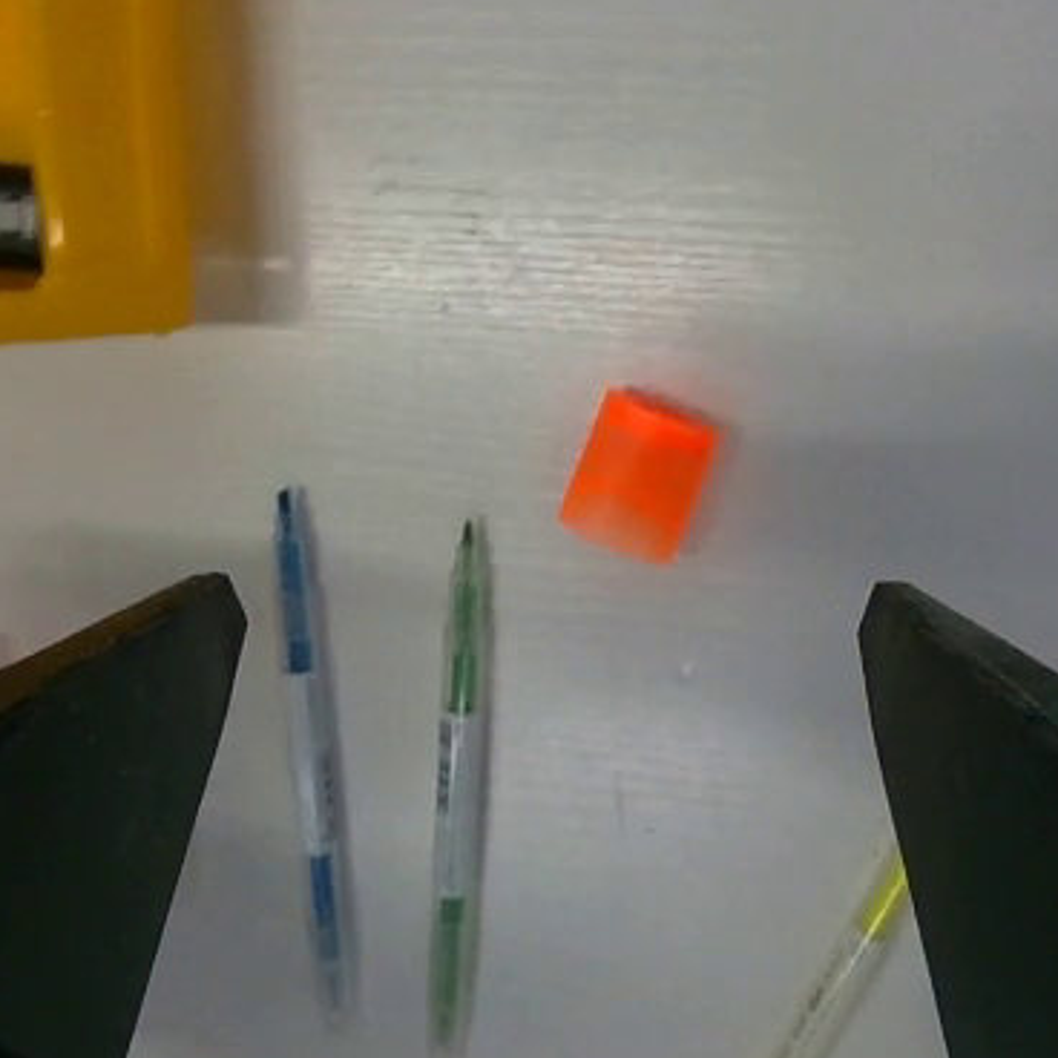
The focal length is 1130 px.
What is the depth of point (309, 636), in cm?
27.7
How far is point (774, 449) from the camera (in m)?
0.242
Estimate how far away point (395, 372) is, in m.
0.261
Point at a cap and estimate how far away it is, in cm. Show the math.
Pixel: (642, 470)
Opposite edges: (613, 546), (669, 405)
Apparent size = √((669 − 613)² + (546 − 405)²) = 152 px
Physical size ≈ 3.4 cm
Distance = focal length × physical size ÷ apparent size = 1130 × 3.4 ÷ 152 = 25.3 cm
